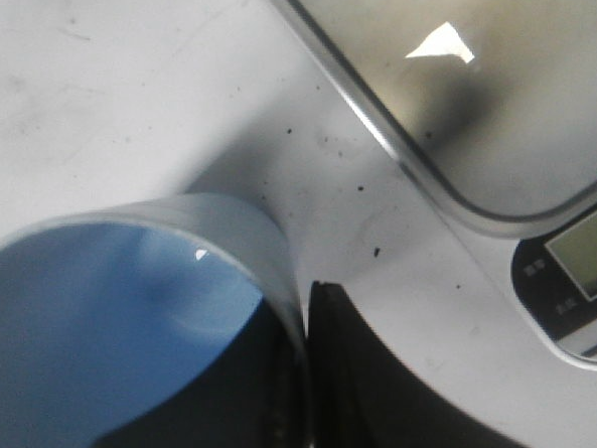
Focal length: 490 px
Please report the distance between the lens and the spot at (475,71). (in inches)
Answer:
4.5
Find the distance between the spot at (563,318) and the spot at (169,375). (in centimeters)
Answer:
12.3
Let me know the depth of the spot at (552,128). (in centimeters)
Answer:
11.5
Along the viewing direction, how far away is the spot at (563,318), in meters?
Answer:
0.140
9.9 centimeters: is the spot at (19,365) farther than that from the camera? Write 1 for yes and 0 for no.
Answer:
1
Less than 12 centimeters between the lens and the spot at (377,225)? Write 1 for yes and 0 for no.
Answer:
0
